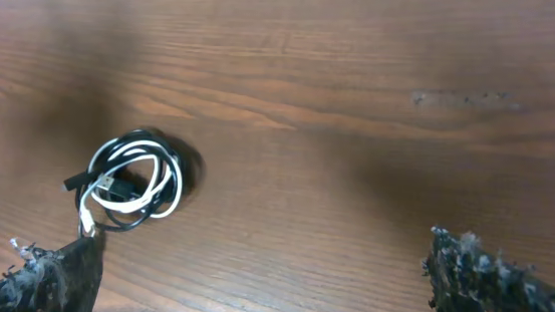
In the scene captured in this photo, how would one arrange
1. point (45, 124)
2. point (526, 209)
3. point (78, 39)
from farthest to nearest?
point (78, 39), point (45, 124), point (526, 209)

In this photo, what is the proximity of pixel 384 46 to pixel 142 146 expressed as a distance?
0.814 ft

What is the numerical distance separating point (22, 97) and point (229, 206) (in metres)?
0.31

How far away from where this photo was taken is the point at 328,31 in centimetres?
33.4

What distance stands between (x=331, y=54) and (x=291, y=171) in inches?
4.93

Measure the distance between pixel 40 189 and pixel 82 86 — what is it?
0.12 m

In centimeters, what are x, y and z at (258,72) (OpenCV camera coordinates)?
(-2.0, -8.5, 33.1)

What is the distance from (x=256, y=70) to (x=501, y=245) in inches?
9.99

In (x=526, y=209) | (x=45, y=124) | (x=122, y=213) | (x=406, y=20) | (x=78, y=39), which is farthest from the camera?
(x=78, y=39)

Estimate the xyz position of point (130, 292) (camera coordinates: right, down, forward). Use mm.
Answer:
(-127, 119, 274)

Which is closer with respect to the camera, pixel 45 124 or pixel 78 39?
pixel 45 124

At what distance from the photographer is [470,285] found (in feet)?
0.26

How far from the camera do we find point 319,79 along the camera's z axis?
31.6 centimetres

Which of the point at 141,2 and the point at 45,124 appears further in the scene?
the point at 141,2

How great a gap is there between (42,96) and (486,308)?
18.04 inches

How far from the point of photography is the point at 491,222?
0.25m

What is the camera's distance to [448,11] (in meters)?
0.32

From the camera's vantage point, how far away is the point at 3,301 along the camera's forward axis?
0.06m

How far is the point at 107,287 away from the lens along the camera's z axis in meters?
0.28

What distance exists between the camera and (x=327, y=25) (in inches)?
13.26

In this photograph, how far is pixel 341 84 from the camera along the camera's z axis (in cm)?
31.0

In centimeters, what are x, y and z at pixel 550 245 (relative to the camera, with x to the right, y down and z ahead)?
(19.0, 6.2, 23.8)

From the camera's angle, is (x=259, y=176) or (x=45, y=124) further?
(x=45, y=124)
